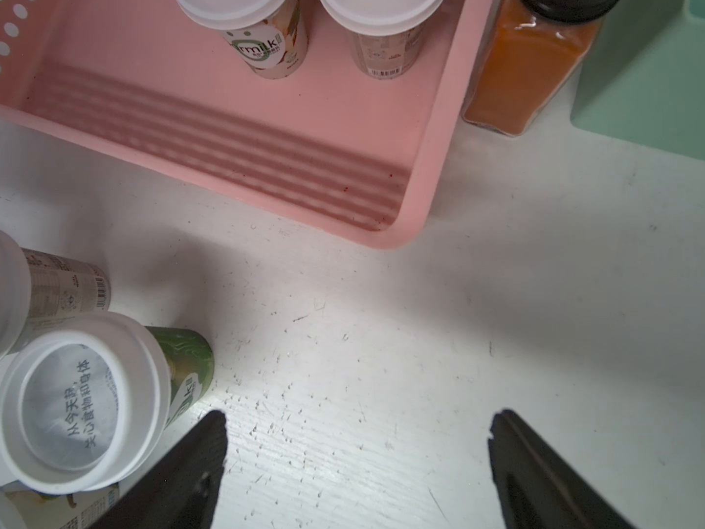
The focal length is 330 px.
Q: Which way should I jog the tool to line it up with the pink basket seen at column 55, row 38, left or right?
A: left
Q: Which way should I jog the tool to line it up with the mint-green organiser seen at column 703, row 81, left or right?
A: right
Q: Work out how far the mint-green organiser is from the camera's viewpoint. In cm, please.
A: approx. 15 centimeters
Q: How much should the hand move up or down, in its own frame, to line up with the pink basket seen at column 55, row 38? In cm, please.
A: up: 10 centimeters
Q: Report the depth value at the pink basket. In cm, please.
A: approx. 26 centimeters
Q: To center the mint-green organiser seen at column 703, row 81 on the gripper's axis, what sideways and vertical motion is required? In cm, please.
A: right: 16 centimeters, up: 8 centimeters
